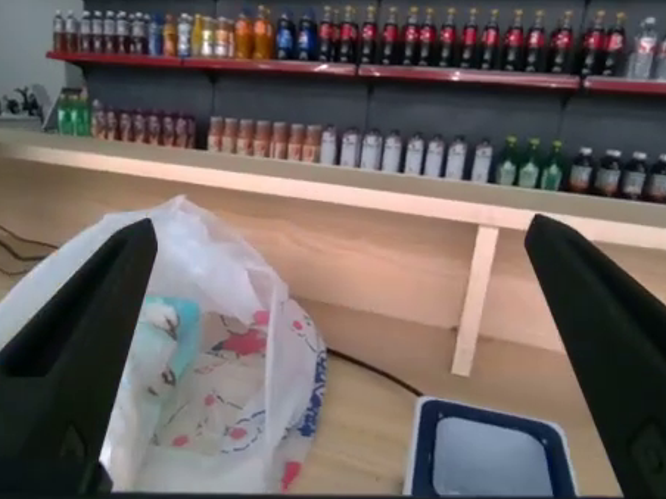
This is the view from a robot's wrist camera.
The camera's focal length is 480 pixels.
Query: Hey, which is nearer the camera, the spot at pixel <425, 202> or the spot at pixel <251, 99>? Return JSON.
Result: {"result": "spot at pixel <425, 202>"}
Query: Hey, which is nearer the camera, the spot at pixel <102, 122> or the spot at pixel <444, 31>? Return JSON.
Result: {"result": "spot at pixel <444, 31>"}
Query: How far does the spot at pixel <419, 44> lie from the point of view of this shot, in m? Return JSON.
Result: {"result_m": 1.87}
